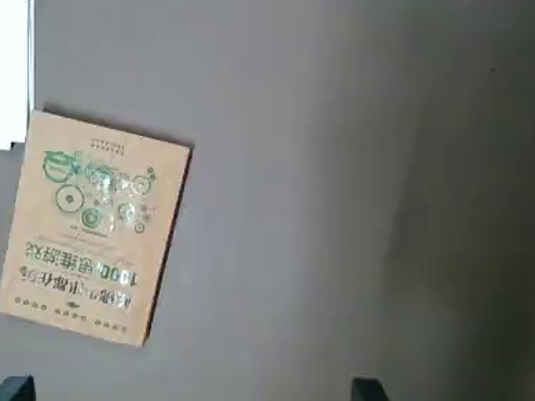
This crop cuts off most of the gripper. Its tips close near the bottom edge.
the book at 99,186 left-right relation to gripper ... Left
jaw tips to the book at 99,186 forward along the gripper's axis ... 41.8 cm
